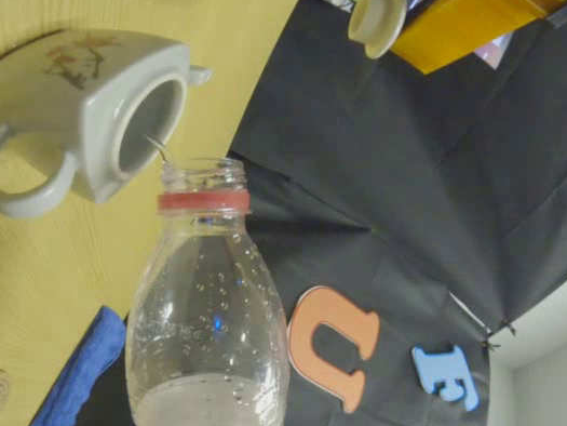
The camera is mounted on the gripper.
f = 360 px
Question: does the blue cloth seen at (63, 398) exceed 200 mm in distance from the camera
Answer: Yes.

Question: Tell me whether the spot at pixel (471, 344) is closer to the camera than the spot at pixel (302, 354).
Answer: No.

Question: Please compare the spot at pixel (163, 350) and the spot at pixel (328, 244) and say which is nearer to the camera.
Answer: The spot at pixel (163, 350).

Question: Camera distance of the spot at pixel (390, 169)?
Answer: 1048 mm.

